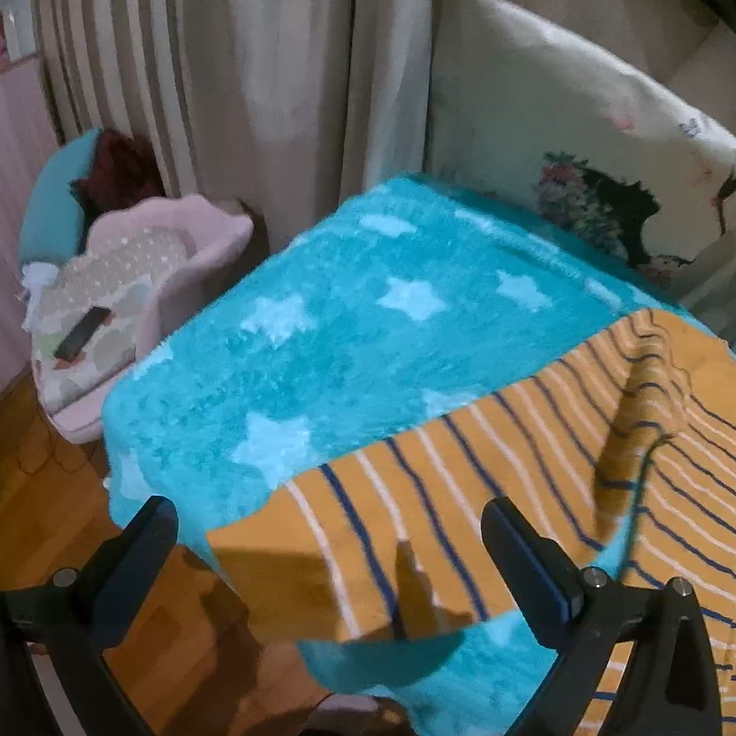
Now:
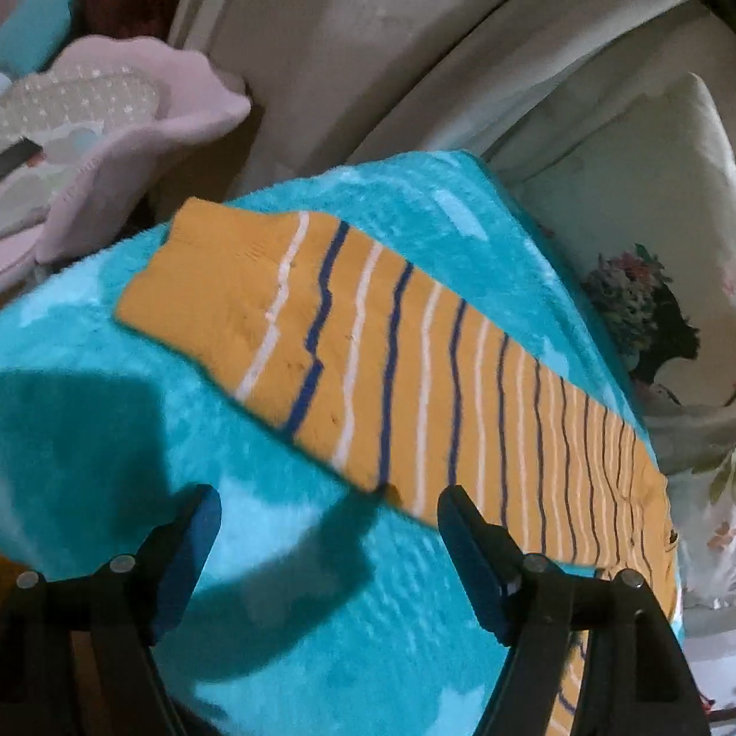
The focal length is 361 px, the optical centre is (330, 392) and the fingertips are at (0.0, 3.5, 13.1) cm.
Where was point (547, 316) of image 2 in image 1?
[498, 255]
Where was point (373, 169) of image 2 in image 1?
[316, 227]
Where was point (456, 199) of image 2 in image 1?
[380, 216]
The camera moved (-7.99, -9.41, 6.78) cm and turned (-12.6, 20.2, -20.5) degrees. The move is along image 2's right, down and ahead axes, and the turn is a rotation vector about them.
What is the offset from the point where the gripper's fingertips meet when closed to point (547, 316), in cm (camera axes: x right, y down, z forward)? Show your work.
Same point in image 1: (498, 255)
Lens distortion: noticeable, but triangulation still works here
Corrected for the turn = (498, 255) rotated by (12.6, -20.2, 20.5) degrees = (419, 226)
Shift in x = 419 − 547 = -128 px
Pixels from centre = 419 − 330 = 89 px
Depth = (focal length × move right − pixels from centre × move ahead) / shift = (361 × (-7.99) − 89 × 6.78) / (-128) = (-2884.39 − 603.42) / (-128) = -3487.81 / (-128) = 27.2 cm
Right of the camera ≈ 19.1 cm
Down from the camera ≈ -6.7 cm
Offset = (right, down, depth) − fingertips = (19.1, -6.7, 27.2) − (0.0, 3.5, 13.1) = (19.1, -10.2, 14.1) cm
Between the fingers? no
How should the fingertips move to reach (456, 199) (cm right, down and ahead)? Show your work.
Same point in image 1: (380, 216)
Lens distortion: noticeable, but triangulation still works here
Corrected for the turn = (380, 216) rotated by (12.6, -20.2, 20.5) degrees = (334, 120)
Shift in x = 334 − 456 = -122 px
Pixels from centre = 334 − 330 = 4 px
Depth = (focal length × move right − pixels from centre × move ahead) / shift = (361 × (-7.99) − 4 × 6.78) / (-122) = (-2884.39 − 27.12) / (-122) = -2911.51 / (-122) = 23.9 cm
Right of the camera ≈ 9.8 cm
Down from the camera ≈ -14.9 cm
Offset = (right, down, depth) − fingertips = (9.8, -14.9, 23.9) − (0.0, 3.5, 13.1) = (9.8, -18.4, 10.8) cm
Between the fingers? no
